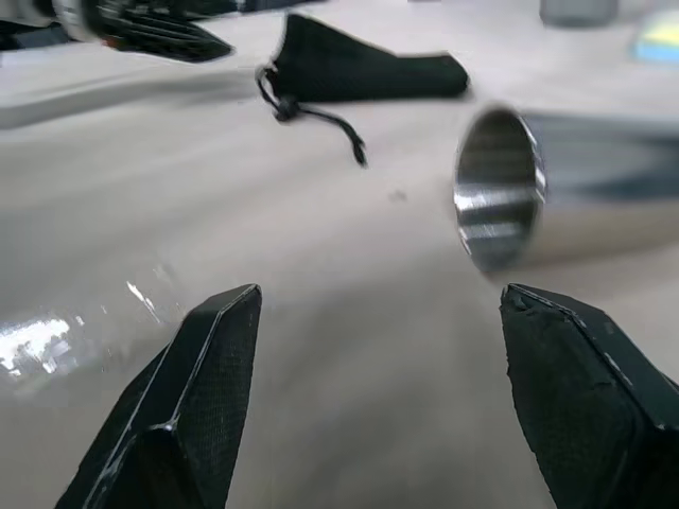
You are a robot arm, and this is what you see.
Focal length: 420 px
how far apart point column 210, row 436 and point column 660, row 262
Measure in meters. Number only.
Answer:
0.163
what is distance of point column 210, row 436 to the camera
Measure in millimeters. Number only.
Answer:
66
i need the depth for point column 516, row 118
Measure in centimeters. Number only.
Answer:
14.5
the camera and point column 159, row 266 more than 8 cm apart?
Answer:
Yep.
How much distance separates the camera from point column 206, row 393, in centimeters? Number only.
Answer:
6.6
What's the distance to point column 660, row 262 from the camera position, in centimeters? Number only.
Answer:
14.9
